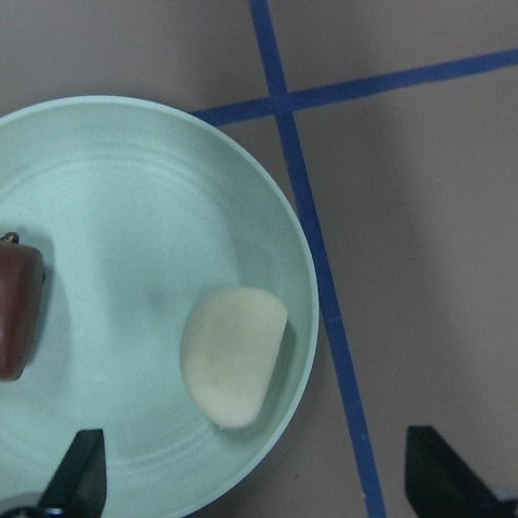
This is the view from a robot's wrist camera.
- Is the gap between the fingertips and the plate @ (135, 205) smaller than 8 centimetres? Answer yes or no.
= no
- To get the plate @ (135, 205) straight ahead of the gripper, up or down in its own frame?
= up
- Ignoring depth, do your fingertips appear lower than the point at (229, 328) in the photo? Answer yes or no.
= yes
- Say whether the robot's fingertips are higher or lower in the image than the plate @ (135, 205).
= lower
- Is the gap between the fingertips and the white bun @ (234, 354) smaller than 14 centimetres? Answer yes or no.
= yes
